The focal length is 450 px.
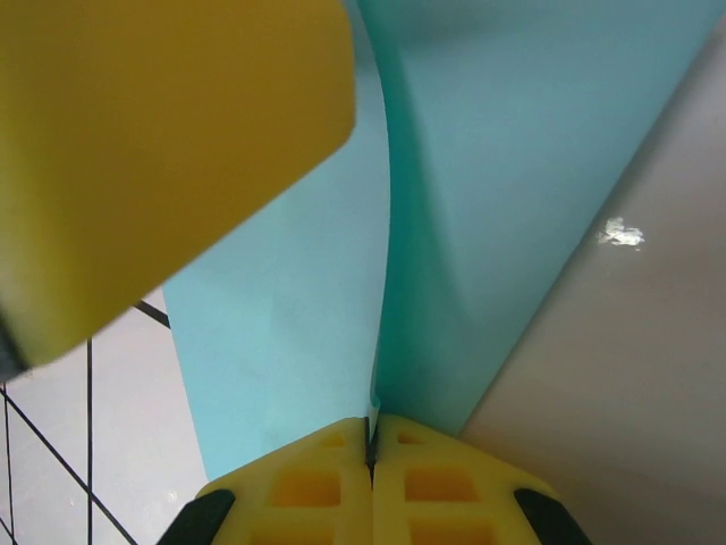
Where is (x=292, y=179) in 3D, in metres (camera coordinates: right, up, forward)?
(-0.007, 0.010, 0.046)

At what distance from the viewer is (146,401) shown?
15.3 centimetres

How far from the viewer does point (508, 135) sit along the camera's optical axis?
2.83 inches

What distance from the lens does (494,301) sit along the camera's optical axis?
0.077 meters

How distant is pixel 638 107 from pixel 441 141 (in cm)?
2.9

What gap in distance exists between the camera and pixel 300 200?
100mm

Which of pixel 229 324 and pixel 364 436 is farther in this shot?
pixel 229 324

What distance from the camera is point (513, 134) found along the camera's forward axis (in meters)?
0.072

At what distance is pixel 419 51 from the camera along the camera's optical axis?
77 millimetres

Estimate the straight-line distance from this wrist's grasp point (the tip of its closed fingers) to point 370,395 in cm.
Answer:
1.0

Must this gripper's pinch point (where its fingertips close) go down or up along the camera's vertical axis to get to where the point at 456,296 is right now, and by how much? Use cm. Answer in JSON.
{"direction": "up", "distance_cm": 3.1}

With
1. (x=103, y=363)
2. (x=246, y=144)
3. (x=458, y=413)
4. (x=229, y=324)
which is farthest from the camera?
(x=103, y=363)

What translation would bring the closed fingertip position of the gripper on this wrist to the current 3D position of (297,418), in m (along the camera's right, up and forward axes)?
(-0.018, 0.000, 0.017)

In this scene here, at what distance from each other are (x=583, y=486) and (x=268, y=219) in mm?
83

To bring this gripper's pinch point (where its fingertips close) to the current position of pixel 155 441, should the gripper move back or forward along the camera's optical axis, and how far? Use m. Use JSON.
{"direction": "forward", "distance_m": 0.061}

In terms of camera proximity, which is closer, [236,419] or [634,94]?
[634,94]

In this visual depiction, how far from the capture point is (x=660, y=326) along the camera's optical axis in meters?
0.063

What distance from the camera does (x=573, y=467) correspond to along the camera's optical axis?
0.239 ft

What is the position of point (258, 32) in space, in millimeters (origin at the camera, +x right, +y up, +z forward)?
(-9, 21, 39)

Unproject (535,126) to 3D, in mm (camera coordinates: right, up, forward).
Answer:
(27, 23, 69)

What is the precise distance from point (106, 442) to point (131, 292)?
0.177 m

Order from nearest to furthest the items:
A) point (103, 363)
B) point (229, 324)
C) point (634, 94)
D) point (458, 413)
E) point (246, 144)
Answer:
point (246, 144) → point (634, 94) → point (458, 413) → point (229, 324) → point (103, 363)

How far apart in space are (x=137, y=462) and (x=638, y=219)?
176mm

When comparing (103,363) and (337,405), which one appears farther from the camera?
(103,363)

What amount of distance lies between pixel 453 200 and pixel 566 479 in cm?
5.1

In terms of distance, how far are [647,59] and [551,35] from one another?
0.014 meters

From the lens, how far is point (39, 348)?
3.3cm
